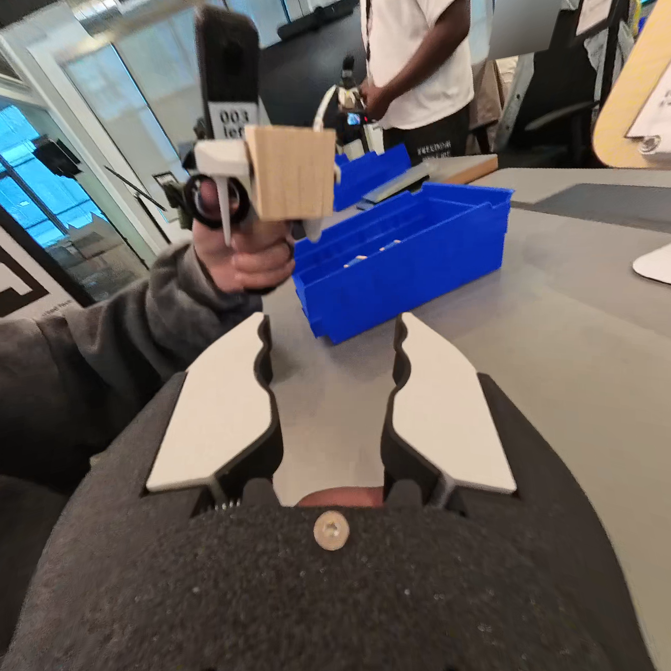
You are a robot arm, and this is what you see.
Euclidean the spot at pixel (665, 537)–the spot at pixel (153, 140) (m)	5.65
camera range to the spot at pixel (153, 140) (m)	4.07
depth at the spot at pixel (338, 437) (m)	0.28
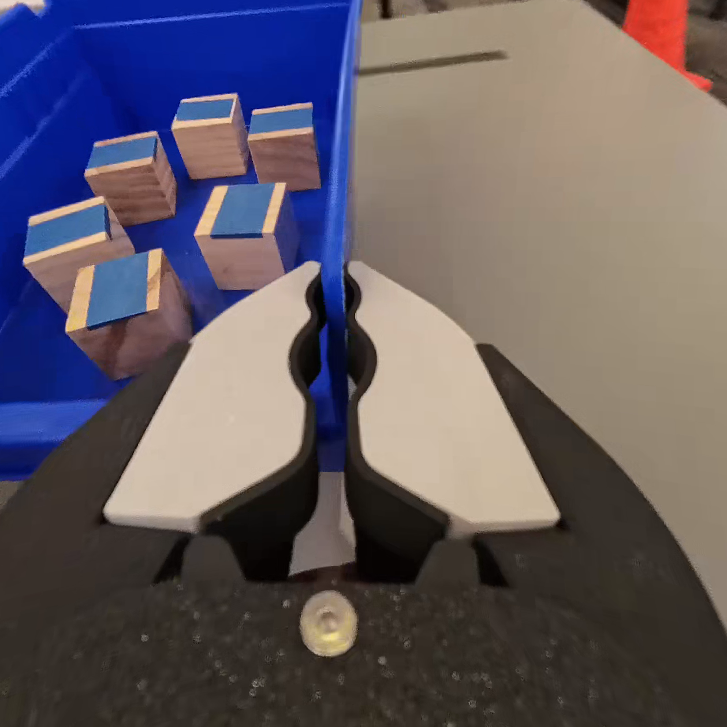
Euclidean the spot at pixel (477, 3)–the spot at pixel (299, 276) (m)	3.28
camera range to the spot at pixel (477, 3) (m)	2.52
depth at the spot at pixel (720, 246) (m)	0.29
